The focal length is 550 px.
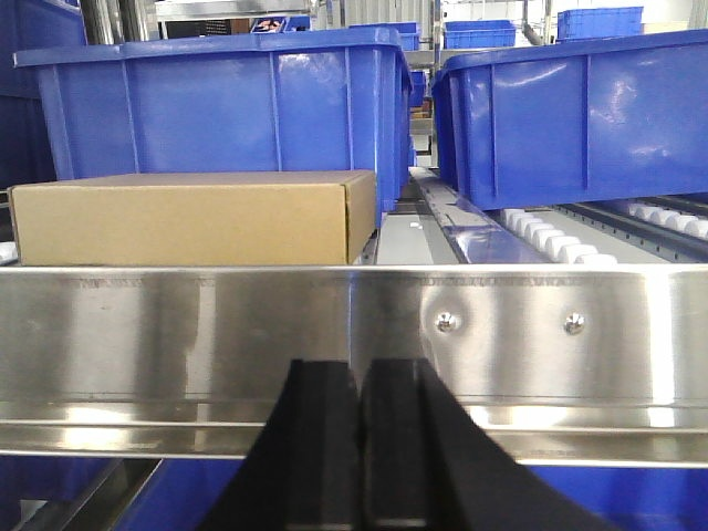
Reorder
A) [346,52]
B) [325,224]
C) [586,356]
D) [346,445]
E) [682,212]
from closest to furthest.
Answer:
[346,445], [586,356], [325,224], [346,52], [682,212]

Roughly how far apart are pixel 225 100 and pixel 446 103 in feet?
0.966

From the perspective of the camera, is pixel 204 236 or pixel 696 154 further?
pixel 696 154

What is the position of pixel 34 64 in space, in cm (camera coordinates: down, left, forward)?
(-15.9, 27.8, 48.0)

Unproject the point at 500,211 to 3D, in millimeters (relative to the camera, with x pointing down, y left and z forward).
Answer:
(-40, -168, 627)

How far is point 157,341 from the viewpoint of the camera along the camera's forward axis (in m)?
0.261

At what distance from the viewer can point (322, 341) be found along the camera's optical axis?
253 mm

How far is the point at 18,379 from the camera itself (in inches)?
10.49

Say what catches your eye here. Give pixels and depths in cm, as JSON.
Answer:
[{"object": "box", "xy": [189, 216], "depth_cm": 35.1}]

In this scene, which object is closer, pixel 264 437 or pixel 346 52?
pixel 264 437

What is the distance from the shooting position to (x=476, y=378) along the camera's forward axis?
25.1 cm

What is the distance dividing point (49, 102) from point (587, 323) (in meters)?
0.499

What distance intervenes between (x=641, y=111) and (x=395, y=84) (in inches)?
10.69

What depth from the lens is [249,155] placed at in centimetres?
51.0

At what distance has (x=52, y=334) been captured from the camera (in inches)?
10.41

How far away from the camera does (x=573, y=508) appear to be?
0.067 meters

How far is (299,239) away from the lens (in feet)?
1.122

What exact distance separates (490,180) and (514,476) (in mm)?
561
